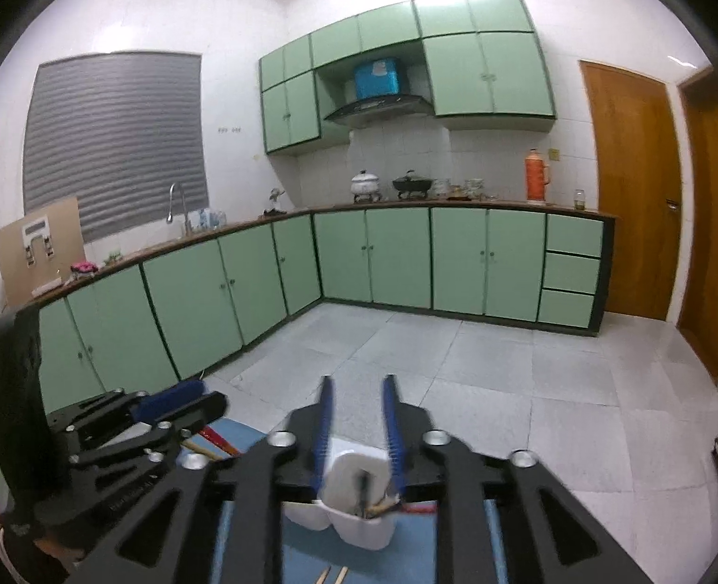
[INFO] the surface at column 283, row 215 to the surface at column 166, row 312 straight line: 107 cm
[INFO] camera distance the surface at column 163, row 239 minus the surface at column 576, row 365: 43 cm
[INFO] distance camera to the surface at column 430, row 157: 211 cm
[INFO] the surface at column 283, row 215 behind the surface at column 186, row 369 (depth): 62 cm
[INFO] the surface at column 166, row 312 observed depth: 125 cm
